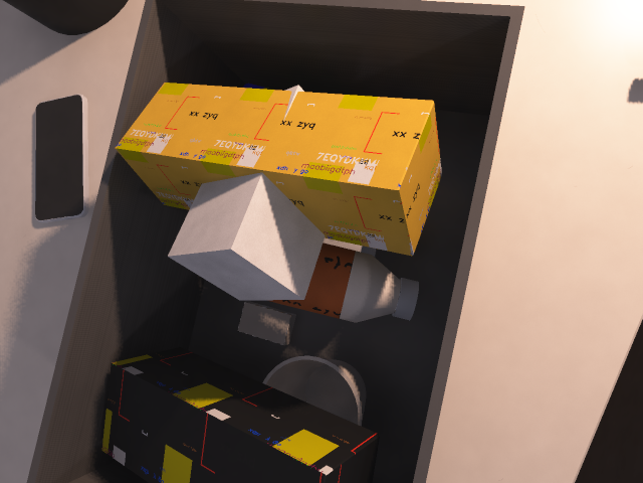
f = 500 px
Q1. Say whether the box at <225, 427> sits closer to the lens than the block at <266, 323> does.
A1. Yep

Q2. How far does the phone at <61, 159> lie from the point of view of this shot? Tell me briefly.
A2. About 22.5 inches from the camera.

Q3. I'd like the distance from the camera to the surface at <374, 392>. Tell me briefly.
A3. Its depth is about 17.7 inches.

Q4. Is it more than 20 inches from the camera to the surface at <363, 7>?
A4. Nope

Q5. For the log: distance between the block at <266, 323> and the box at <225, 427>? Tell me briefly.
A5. Around 6.2 inches.

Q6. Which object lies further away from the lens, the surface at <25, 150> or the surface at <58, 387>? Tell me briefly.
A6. The surface at <25, 150> sits farther back.

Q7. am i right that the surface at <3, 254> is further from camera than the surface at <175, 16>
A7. Yep

